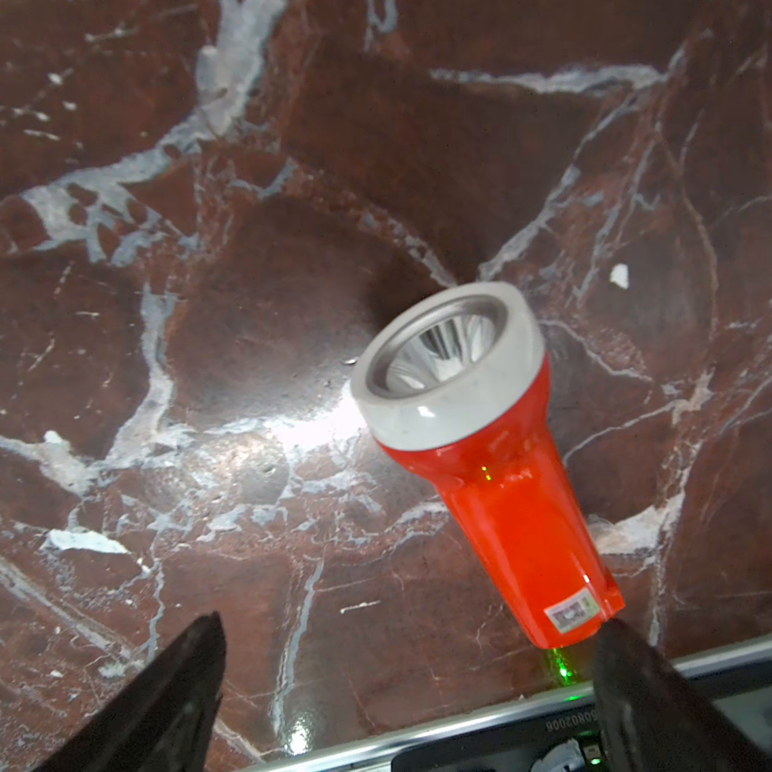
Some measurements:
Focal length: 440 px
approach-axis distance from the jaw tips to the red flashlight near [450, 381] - 2.0 centimetres
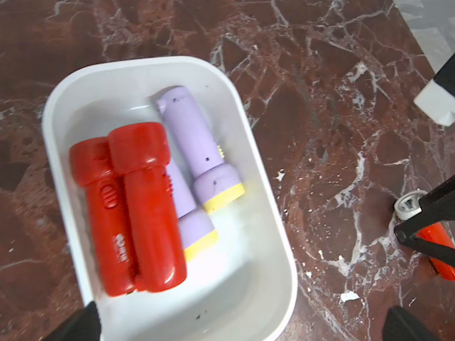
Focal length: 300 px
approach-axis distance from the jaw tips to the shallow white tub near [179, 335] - 10.9 centimetres
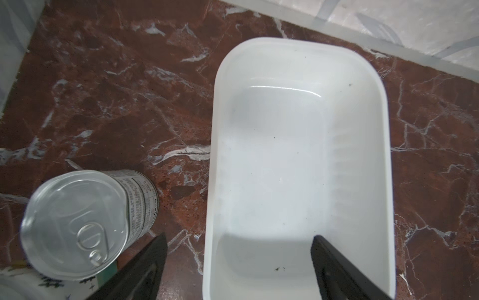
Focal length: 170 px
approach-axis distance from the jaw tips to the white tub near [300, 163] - 12.2 centimetres
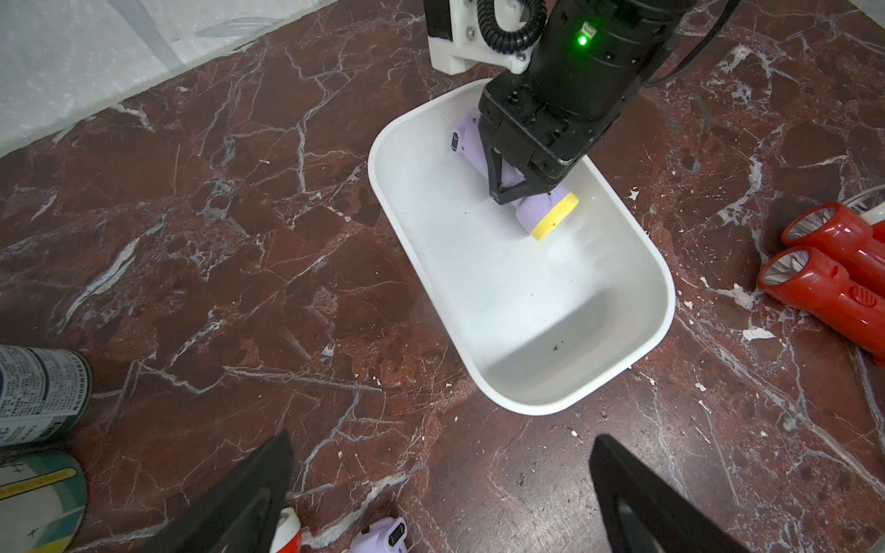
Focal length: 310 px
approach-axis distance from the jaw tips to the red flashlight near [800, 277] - 16.2 centimetres
